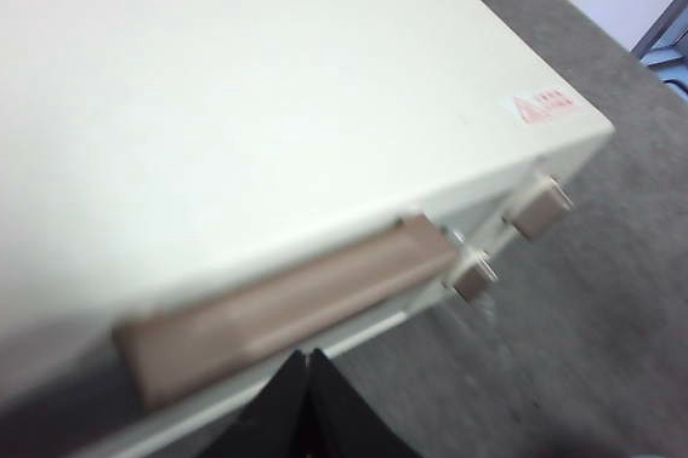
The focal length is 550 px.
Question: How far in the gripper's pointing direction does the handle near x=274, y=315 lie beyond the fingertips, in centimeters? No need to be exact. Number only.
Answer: 6

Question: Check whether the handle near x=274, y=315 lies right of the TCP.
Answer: no

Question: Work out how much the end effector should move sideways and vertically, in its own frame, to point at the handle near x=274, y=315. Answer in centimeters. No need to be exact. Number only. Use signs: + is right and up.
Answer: -1, -2

